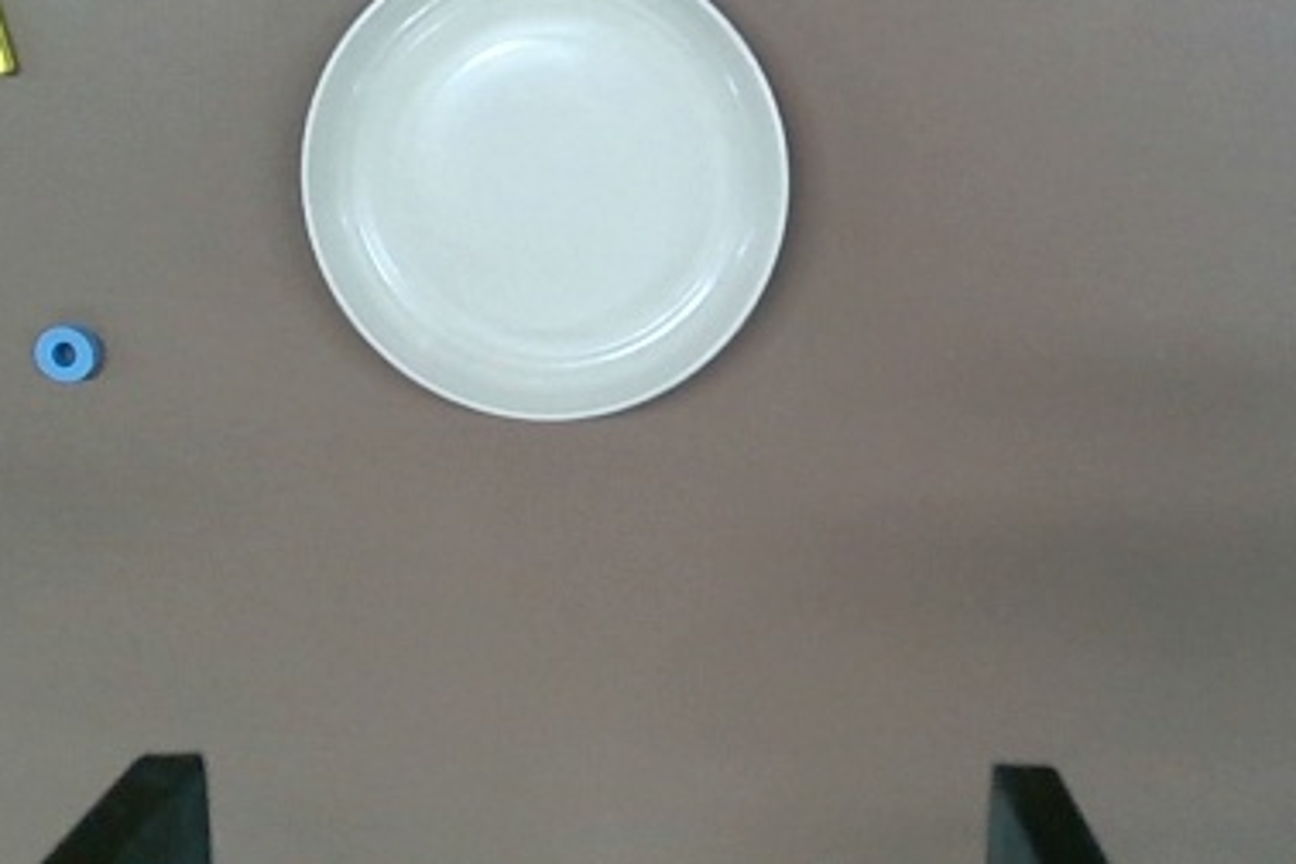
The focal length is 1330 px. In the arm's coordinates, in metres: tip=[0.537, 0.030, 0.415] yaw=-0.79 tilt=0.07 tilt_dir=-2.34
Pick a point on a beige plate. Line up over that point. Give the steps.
Beige plate: pixel (550, 176)
Where the gripper would land: (661, 271)
Error right in the picture ≈ -0.046 m
Error up in the picture ≈ 0.042 m
Picture right, in the arm's axes = (cos(yaw), sin(yaw)) = (cos(-0.79), sin(-0.79)) = (0.704, -0.710)
Picture up, in the arm's axes = (-sin(yaw), cos(yaw)) = (0.710, 0.704)
Move = error right × picture right + error up × picture up = -0.046 × (0.704, -0.710) + 0.042 × (0.710, 0.704) = (-0.003, 0.062) m
Goal = tip + move = (0.537, 0.030) + (-0.003, 0.062) = (0.534, 0.092) m
Length of the move = √((-0.003)² + 0.062²) = 0.062 m
Lined up before moving (within 0.02 m)? 0.062 ≥ 0.02, so no
